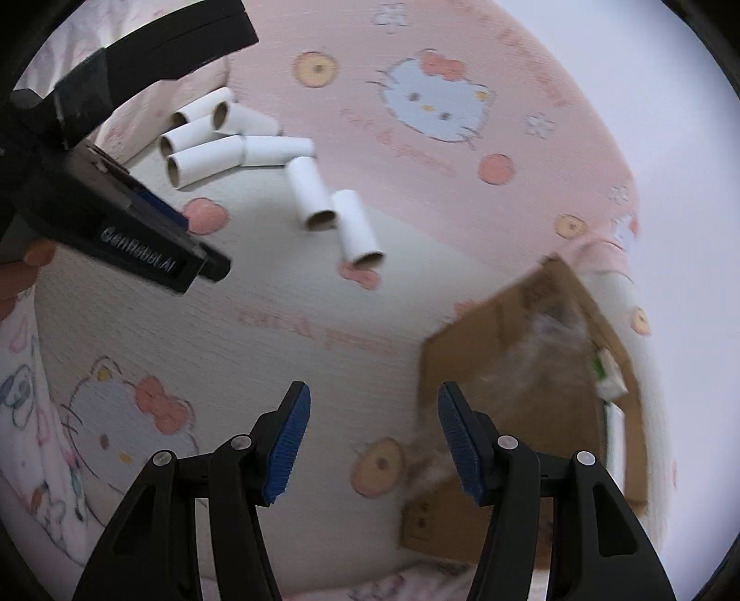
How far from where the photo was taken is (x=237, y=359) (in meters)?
0.209

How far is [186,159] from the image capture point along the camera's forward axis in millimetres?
230

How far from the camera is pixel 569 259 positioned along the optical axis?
0.501 metres

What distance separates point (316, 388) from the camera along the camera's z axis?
236 millimetres

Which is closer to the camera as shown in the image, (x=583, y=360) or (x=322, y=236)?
(x=583, y=360)

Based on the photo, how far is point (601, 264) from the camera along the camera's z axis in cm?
41.9

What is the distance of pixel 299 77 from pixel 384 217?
0.275 m

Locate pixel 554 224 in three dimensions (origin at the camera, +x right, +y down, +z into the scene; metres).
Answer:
(0.413, -0.191, 0.502)

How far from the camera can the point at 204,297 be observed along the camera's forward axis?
21.4cm

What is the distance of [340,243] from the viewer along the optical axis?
32.9 cm

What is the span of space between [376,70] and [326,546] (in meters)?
0.598

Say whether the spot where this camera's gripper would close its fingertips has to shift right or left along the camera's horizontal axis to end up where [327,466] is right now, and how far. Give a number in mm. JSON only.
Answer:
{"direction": "left", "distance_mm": 34}

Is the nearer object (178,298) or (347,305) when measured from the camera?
(178,298)

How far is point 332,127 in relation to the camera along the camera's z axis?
0.377 m

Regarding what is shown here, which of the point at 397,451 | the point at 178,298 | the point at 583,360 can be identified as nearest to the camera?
the point at 583,360

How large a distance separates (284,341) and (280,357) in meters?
0.015

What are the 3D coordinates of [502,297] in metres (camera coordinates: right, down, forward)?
(0.142, -0.015, 0.270)

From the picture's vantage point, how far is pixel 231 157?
26.9 cm

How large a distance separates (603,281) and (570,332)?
0.388 m

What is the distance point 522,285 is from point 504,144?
0.336 metres

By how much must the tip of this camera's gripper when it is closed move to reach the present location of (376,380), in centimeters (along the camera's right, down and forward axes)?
(0.9, 3.2, 14.2)

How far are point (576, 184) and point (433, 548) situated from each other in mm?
665

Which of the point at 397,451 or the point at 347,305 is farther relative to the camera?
the point at 347,305

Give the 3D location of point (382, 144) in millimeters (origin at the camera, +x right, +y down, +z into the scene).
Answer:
(26, -277, 410)

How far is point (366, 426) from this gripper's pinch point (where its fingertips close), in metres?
0.133

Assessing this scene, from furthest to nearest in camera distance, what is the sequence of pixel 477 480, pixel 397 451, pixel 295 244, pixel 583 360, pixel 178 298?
1. pixel 295 244
2. pixel 397 451
3. pixel 178 298
4. pixel 583 360
5. pixel 477 480

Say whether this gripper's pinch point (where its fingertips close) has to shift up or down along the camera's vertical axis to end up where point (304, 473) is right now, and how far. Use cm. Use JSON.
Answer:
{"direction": "down", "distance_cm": 9.3}
